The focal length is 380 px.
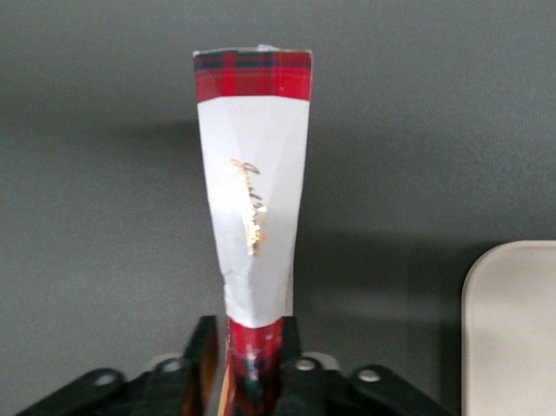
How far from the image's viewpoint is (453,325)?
0.740ft

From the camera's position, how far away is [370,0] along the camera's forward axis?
22.9cm

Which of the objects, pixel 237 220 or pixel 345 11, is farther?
pixel 345 11

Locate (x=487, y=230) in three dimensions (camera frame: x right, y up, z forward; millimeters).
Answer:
(126, -14, 226)

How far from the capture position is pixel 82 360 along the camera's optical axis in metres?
0.226

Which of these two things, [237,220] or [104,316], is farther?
[104,316]

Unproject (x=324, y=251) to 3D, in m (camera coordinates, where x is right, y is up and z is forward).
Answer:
(0.027, -0.026, 0.224)

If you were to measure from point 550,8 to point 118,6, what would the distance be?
0.260 meters

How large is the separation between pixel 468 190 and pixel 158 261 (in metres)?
0.192

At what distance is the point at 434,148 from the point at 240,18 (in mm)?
141

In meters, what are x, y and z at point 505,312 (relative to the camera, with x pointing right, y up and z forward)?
(0.134, -0.062, 0.223)

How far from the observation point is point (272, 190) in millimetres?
112

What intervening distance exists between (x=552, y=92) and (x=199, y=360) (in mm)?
248

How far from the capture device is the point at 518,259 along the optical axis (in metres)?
0.223

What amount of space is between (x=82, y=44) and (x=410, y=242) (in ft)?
0.764

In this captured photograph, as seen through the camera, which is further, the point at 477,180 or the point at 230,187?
the point at 477,180

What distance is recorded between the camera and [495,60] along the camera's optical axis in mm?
228

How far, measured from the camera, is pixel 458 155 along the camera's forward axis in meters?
0.227

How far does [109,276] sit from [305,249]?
12.0 cm

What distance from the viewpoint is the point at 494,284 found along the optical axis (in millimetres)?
222

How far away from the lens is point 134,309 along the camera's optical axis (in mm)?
226
